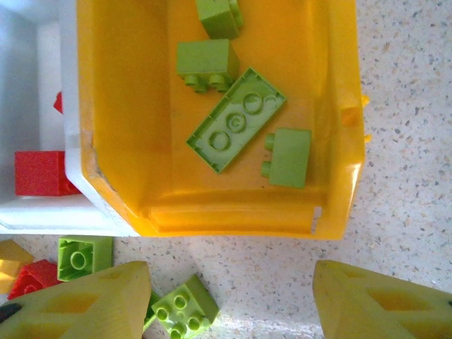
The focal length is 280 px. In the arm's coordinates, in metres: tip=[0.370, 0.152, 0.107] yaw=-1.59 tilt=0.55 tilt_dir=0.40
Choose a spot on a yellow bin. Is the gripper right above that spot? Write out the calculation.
Yellow bin: pixel (332, 106)
Spot straight below the gripper: (258, 238)
Gap right in the picture ≈ 0.036 m
Gap up in the picture ≈ 0.060 m
Picture right, in the arm's axes = (cos(yaw), sin(yaw)) = (cos(-1.59), sin(-1.59)) = (-0.019, -1.000)
Picture up, in the arm's axes = (-sin(yaw), cos(yaw)) = (1.000, -0.019)
Move = gap right × picture right + gap up × picture up = 0.036 × (-0.019, -1.000) + 0.060 × (1.000, -0.019) = (0.059, -0.037) m
New position = tip + move = (0.370, 0.152) + (0.059, -0.037) = (0.429, 0.115) m
Distance to move = √(0.059² + (-0.037)²) = 0.070 m
Lined up (within 0.02 m)? 0.070 ≥ 0.02, so no
